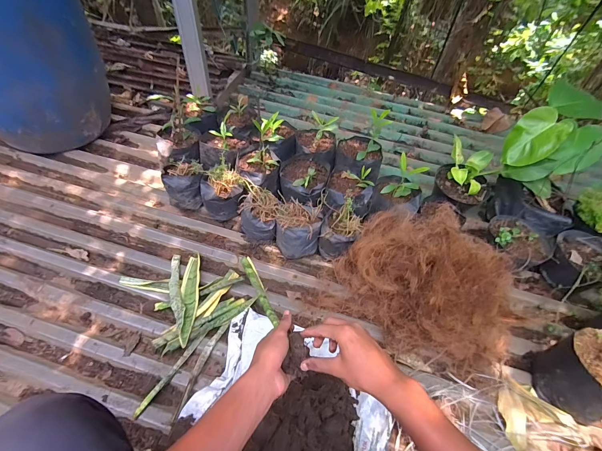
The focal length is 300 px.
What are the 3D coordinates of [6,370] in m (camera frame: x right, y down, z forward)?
(-0.658, 0.324, 0.673)

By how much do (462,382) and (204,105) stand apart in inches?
45.37

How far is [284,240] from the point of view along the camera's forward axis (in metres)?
0.87

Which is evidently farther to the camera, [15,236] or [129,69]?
[129,69]

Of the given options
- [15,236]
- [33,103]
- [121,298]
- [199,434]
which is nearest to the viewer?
[199,434]

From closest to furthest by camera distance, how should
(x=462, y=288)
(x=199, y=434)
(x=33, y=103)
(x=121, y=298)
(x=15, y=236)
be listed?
(x=199, y=434), (x=462, y=288), (x=121, y=298), (x=15, y=236), (x=33, y=103)

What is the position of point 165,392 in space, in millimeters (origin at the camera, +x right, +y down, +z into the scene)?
(-300, 369, 665)

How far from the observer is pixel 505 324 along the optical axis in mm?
727

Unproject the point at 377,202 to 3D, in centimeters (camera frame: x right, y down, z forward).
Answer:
(23.4, -7.2, 92.3)

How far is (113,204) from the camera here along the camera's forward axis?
98.8cm

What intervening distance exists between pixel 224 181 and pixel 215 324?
1.359 ft

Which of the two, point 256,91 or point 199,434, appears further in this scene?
point 256,91

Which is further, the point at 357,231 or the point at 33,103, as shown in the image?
the point at 33,103

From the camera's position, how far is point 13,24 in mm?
833

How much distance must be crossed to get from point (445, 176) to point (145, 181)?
3.344ft

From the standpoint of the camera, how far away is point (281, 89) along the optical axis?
147.8 centimetres

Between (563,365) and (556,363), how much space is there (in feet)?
0.05

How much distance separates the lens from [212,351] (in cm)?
72.5

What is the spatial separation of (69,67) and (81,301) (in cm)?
74.8

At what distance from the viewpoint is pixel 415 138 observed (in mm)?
1302

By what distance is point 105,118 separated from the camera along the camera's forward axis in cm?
117.7

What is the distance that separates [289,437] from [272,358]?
9.61 inches

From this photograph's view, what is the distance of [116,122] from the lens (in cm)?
121.0
